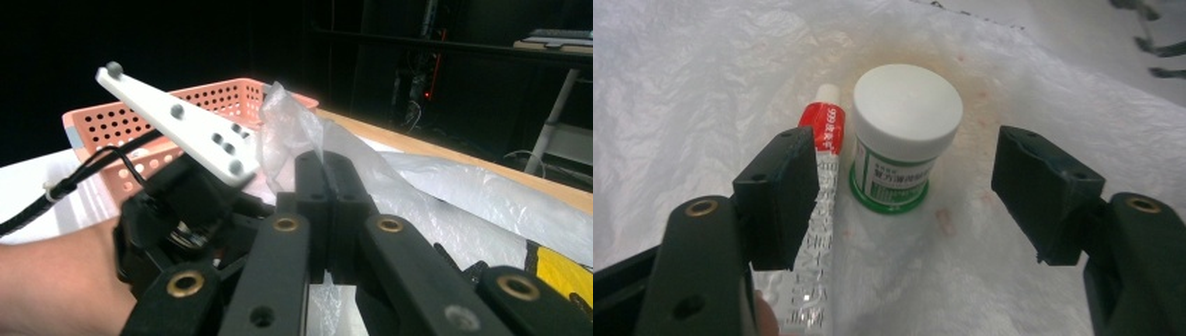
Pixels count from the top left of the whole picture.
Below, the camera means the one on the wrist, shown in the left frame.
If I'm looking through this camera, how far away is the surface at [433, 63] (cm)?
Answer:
180.2 cm.
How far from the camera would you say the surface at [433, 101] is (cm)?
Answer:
185.3 cm.
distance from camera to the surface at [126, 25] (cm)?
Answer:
91.5 cm.
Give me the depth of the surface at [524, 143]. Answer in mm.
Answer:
1445 mm.
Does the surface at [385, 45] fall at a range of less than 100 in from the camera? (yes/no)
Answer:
Yes.
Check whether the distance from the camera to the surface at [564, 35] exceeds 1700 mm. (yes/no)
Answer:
No.
